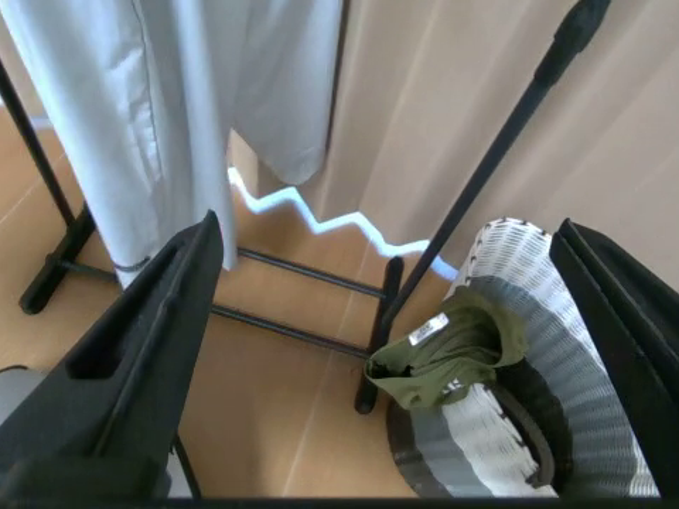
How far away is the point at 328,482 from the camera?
87.1 cm

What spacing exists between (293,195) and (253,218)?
0.113 metres

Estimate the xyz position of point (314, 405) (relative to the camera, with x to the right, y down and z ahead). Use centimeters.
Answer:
(-4.8, 30.3, 92.6)

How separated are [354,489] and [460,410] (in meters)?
0.386

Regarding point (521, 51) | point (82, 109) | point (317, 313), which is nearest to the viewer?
point (82, 109)

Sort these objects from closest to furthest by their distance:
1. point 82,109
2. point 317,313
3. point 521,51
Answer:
point 82,109 < point 521,51 < point 317,313

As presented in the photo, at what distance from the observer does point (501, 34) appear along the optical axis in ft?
2.335

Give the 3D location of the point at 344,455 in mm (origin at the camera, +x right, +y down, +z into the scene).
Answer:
(11, 394, 896)

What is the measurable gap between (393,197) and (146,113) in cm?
63.9

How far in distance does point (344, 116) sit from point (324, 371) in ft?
1.701

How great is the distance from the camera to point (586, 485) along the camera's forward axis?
0.761 meters

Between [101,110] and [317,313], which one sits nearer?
[101,110]

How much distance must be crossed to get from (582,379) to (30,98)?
1295 millimetres

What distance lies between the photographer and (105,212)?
591 mm

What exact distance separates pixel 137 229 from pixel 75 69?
0.273 meters

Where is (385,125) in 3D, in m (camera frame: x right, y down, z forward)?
(0.094, -0.258, 0.917)

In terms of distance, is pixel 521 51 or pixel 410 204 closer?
pixel 521 51

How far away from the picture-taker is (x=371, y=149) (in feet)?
3.205

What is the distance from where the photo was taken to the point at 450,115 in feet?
2.794

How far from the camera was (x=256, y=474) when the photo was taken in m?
0.861

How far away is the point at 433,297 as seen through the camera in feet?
3.580

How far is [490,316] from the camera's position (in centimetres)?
55.0

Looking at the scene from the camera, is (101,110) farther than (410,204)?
No
